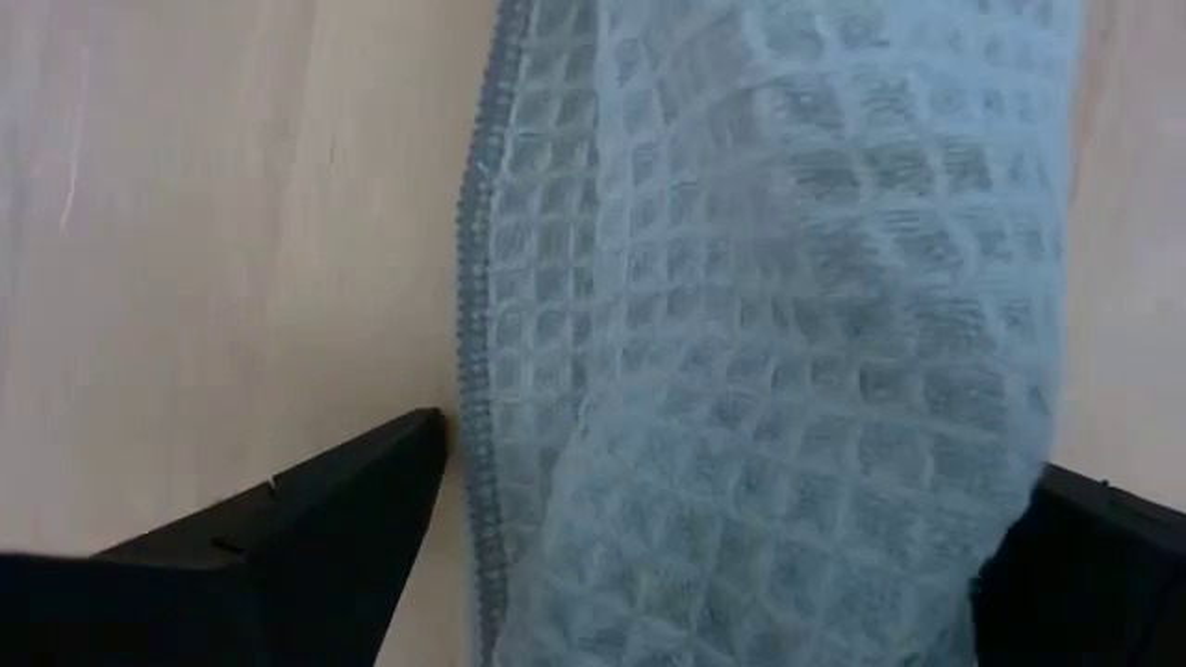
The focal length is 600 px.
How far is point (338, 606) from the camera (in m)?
0.07
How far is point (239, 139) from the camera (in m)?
0.11
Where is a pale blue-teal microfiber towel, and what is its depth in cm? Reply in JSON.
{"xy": [764, 197], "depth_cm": 7.2}
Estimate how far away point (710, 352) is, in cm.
7.9
